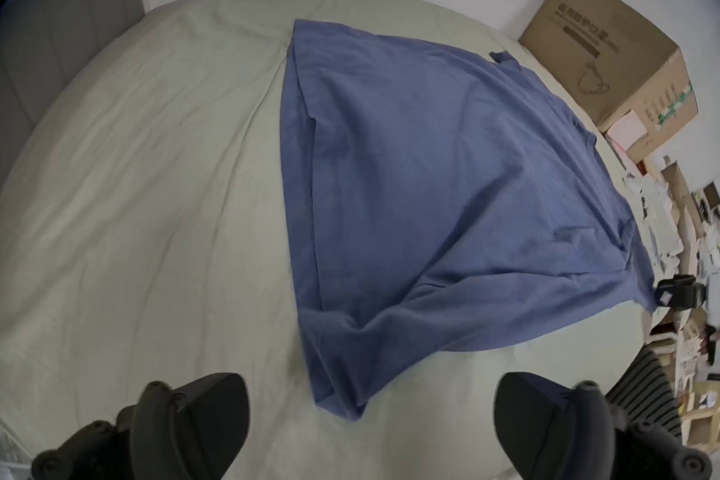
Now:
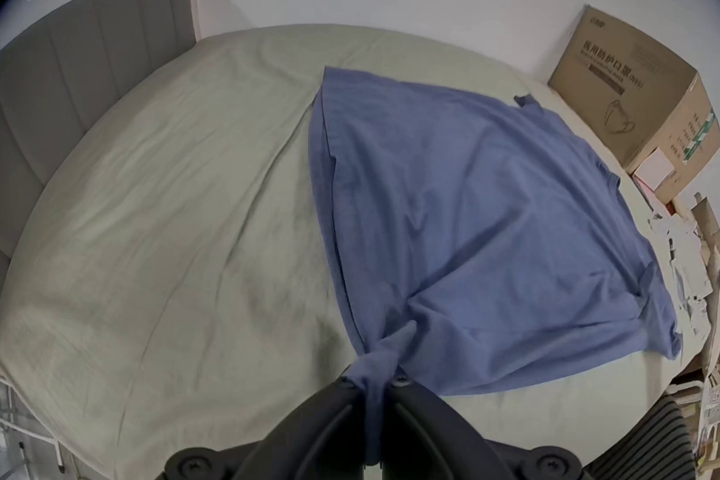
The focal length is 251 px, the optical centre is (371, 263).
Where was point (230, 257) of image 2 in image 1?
[213, 233]
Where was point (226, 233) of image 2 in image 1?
[204, 206]
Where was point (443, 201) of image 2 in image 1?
[438, 155]
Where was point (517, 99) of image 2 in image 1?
[493, 55]
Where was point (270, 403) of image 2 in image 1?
[288, 393]
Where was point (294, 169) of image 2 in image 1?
[274, 126]
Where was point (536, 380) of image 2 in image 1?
[540, 331]
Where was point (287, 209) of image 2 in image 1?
[272, 171]
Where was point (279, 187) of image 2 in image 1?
[260, 147]
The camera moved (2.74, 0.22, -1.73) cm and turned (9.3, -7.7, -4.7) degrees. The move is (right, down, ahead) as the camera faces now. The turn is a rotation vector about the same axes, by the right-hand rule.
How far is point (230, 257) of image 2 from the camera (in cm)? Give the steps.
In image 1: (213, 233)
Lens distortion: too large to triangulate
Depth ≈ 17.9 cm
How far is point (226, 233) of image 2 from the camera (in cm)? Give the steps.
In image 1: (204, 206)
Lens distortion: too large to triangulate
Depth ≈ 18.8 cm
